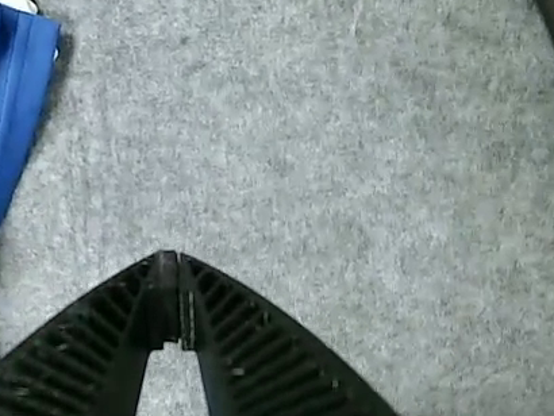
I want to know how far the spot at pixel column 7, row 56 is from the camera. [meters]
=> Estimated at 0.253 m.
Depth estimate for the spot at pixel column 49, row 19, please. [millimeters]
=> That's 260 mm.
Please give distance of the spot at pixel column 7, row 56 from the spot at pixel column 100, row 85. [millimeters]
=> Somewhere around 43 mm.
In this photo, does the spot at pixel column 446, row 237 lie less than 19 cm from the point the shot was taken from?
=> No.
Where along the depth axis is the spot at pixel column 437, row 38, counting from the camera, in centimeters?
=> About 28.1 cm from the camera.
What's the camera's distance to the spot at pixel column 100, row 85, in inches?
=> Roughly 10.9 in.
